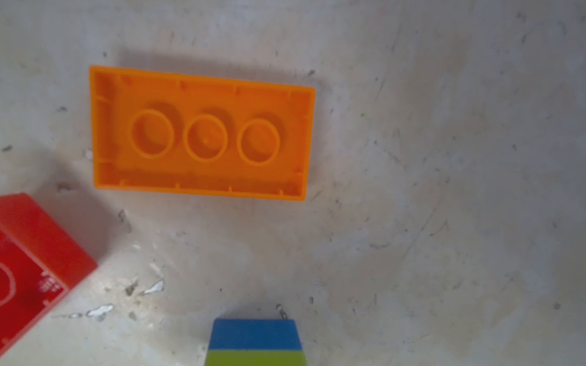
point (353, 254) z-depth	0.111 m
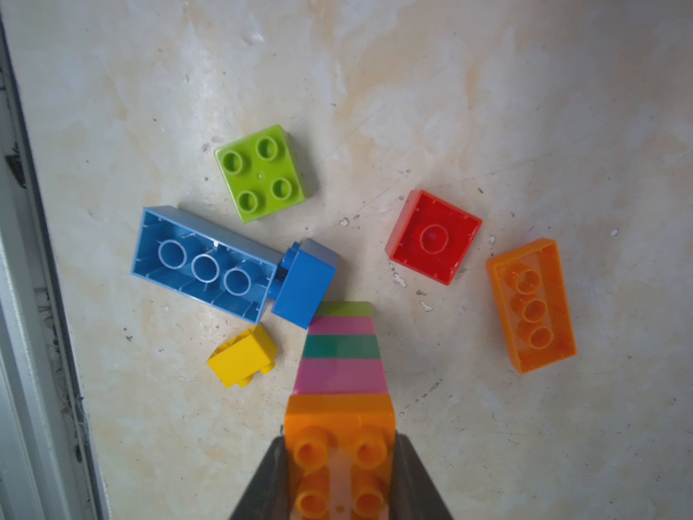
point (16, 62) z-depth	0.140 m
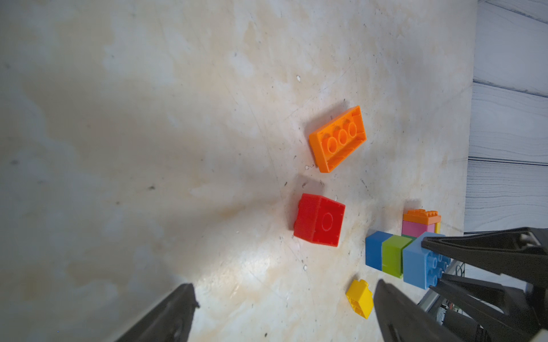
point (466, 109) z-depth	0.514 m
